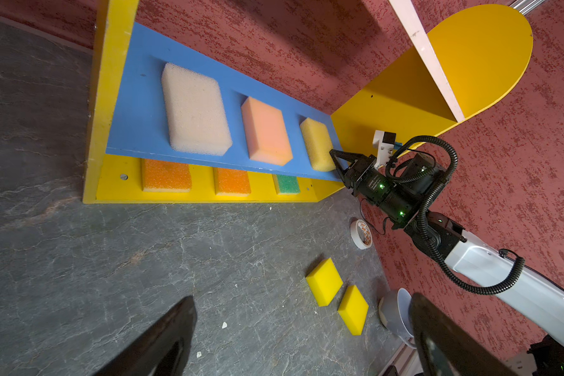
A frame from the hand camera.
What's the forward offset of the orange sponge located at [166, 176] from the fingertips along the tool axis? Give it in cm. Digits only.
26.5

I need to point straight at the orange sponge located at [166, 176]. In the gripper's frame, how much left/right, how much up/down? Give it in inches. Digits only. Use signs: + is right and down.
[-8.8, 2.4]

